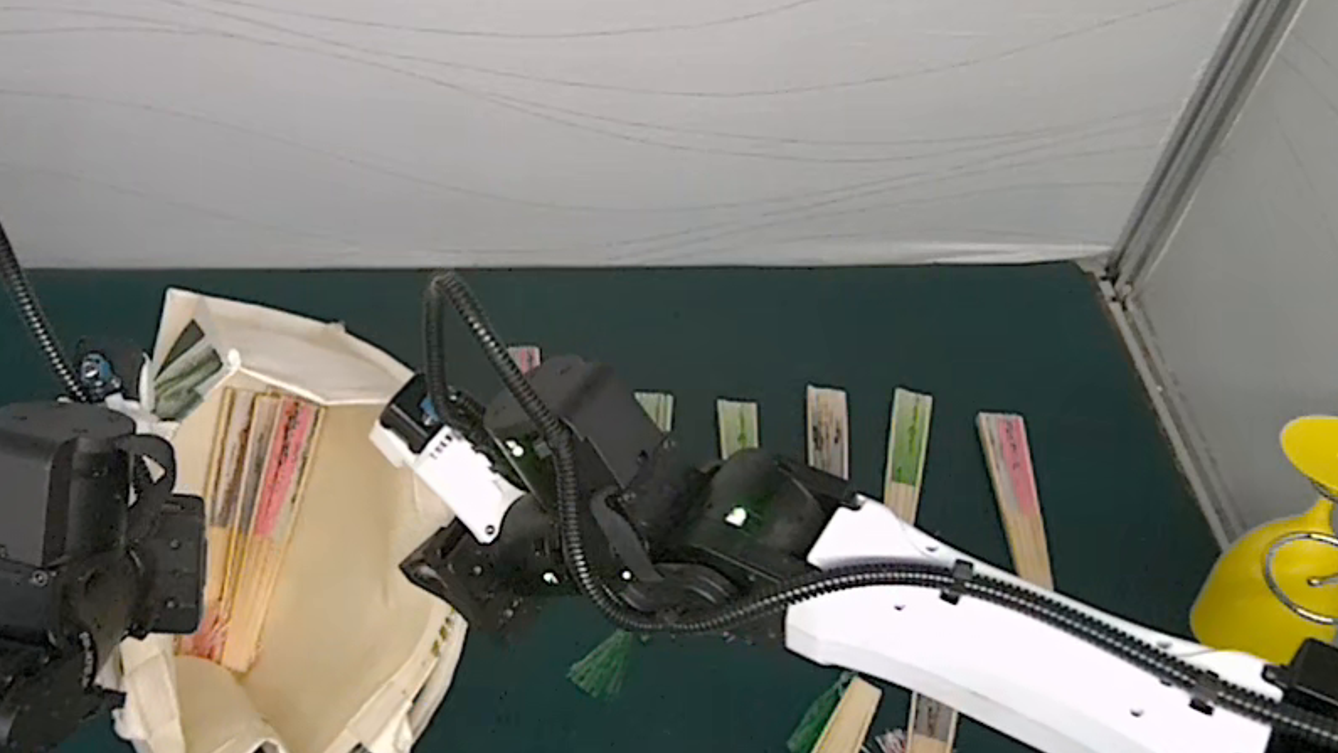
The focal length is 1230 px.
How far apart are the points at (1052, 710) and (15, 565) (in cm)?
40.9
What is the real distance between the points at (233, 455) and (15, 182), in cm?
45.6
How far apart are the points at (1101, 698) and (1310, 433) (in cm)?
42.1
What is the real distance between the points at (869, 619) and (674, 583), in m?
0.088
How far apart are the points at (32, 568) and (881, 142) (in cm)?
91.4
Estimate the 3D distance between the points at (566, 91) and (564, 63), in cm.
4.1
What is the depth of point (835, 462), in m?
1.087
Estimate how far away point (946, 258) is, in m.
1.286
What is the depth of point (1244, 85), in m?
1.085
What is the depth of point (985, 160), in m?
1.189
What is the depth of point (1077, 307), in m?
1.249
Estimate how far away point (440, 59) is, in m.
1.061
